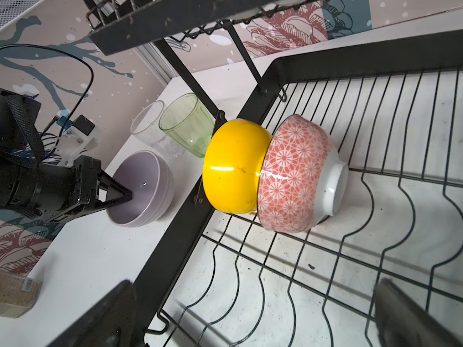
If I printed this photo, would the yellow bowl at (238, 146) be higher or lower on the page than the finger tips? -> higher
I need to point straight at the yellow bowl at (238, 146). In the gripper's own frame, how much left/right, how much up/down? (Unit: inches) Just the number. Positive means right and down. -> -0.6, 0.8
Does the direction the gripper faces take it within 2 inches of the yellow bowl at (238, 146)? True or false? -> true
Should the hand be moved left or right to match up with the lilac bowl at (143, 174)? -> left
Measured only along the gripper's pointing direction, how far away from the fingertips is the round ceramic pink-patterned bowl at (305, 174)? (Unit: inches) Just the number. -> 4.3
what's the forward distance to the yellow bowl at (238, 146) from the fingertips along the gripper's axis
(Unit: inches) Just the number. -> 6.7
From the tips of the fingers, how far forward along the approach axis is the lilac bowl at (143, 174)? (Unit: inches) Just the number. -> 12.2
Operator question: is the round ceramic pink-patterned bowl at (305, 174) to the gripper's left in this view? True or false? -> false
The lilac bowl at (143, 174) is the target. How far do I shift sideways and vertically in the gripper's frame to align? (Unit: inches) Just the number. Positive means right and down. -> -7.7, 5.4
